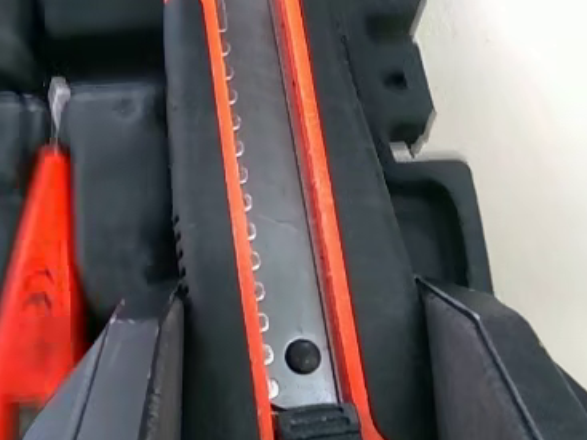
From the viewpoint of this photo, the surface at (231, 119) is 0.119m away.
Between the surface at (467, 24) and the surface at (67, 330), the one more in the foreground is the surface at (67, 330).
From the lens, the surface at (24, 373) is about 0.102m away.
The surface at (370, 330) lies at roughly 0.100m from the camera.
